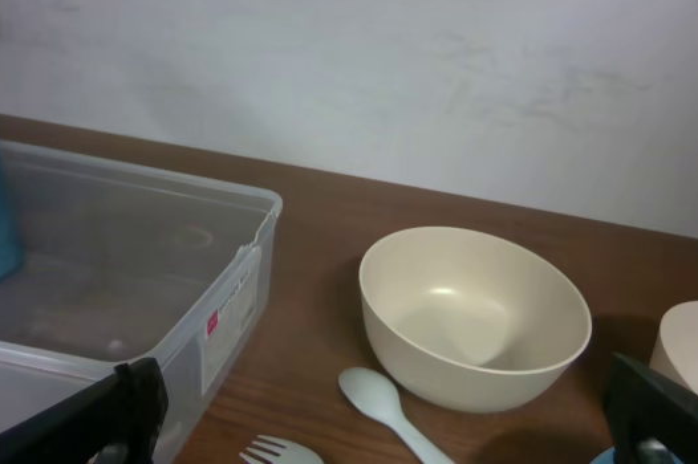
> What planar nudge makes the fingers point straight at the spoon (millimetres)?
3 millimeters to the left and 154 millimeters down, then it's aligned.
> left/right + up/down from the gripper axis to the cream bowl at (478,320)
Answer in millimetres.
The alignment correction needed for the cream bowl at (478,320) in the gripper's frame is 91 millimeters to the right and 163 millimeters down.
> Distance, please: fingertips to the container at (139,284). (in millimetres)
Around 337 millimeters to the container at (139,284).
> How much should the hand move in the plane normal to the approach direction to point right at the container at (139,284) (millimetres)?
In the gripper's own frame, pointing the fingers straight at the container at (139,284) calls for a shift of 201 millimeters to the left and 128 millimeters down.
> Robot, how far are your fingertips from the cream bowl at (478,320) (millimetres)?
The cream bowl at (478,320) is 302 millimeters away.
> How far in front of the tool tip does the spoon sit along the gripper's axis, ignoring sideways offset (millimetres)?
Approx. 147 millimeters.
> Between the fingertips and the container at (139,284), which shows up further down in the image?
The fingertips are further down in the image.
